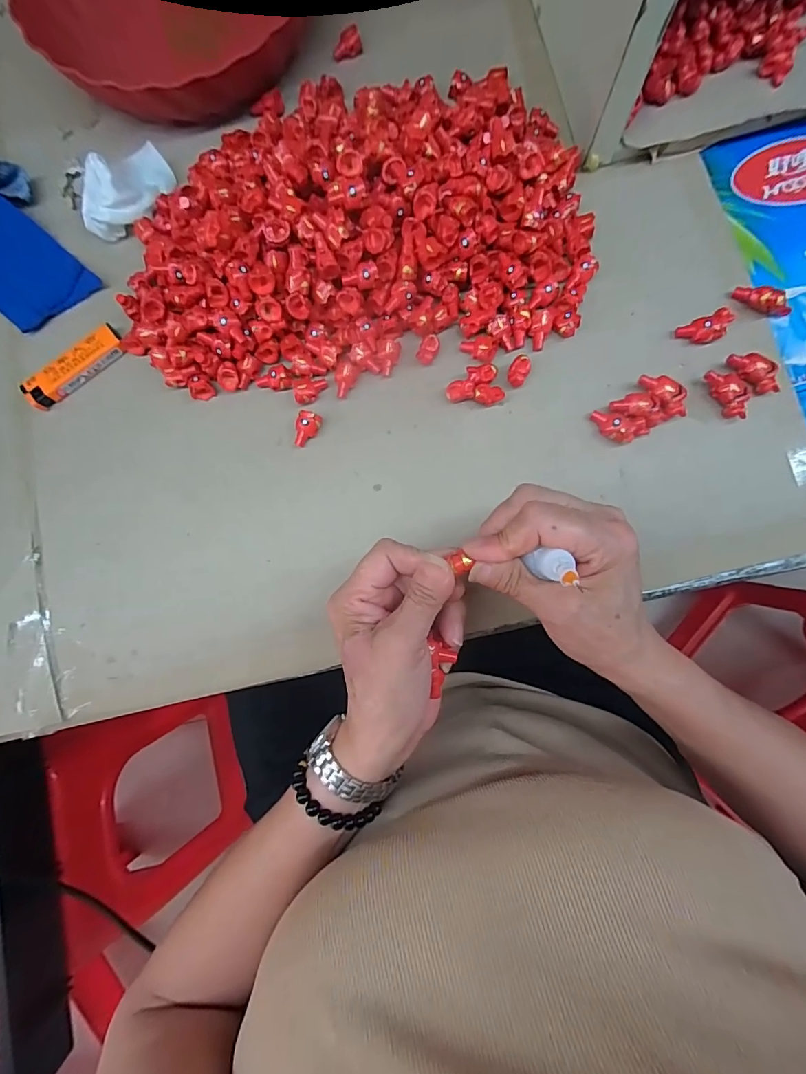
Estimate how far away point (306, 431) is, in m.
0.310
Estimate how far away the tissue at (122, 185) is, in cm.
33.9
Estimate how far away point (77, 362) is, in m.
0.320
